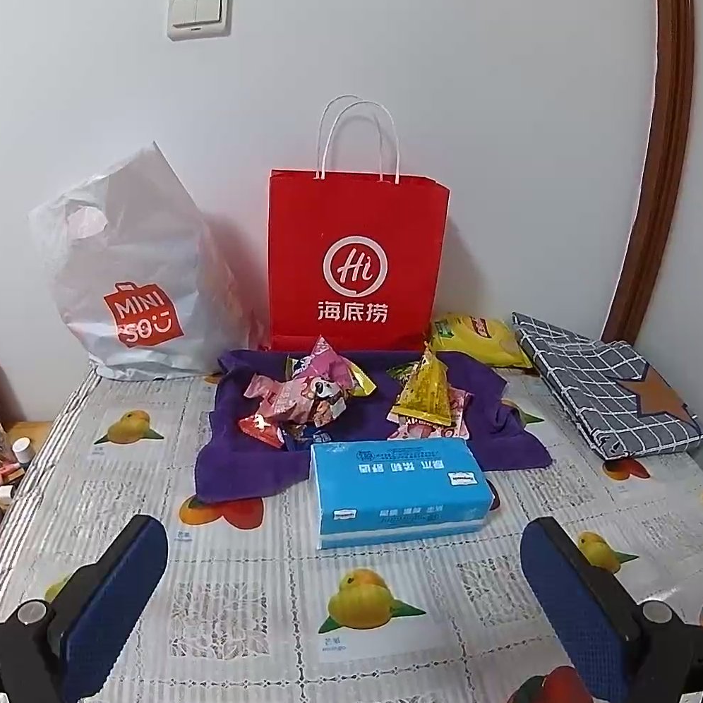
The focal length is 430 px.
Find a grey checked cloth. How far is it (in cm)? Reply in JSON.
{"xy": [584, 370], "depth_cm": 65.8}
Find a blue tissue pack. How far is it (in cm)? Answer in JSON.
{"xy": [404, 488], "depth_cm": 36.5}
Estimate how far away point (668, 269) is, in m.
0.631
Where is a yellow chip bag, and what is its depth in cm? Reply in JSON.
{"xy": [483, 338], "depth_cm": 67.0}
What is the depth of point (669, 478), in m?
0.463
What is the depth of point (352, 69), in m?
0.485
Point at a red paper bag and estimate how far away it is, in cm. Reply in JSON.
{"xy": [353, 243], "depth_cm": 53.6}
